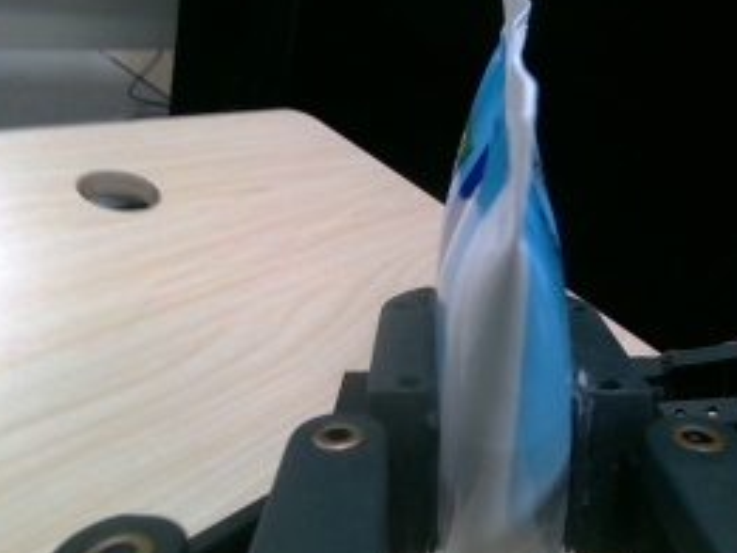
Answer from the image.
How far does the camera sit from the tube @ (506, 331) (cm)?
Answer: 7.0 cm
Which sits closer to the camera, the surface at (258, 342) or the surface at (176, 83), in this frame?
Answer: the surface at (258, 342)
Guess how far the surface at (258, 1) is from the lens. I need it in cm.
Answer: 136.1 cm
Q: distance between the tube @ (506, 331) and the surface at (512, 526) (cm)?
Answer: 2.6 cm
Is it more than 10 cm from the camera to the surface at (512, 526)? Yes or no?
Answer: no
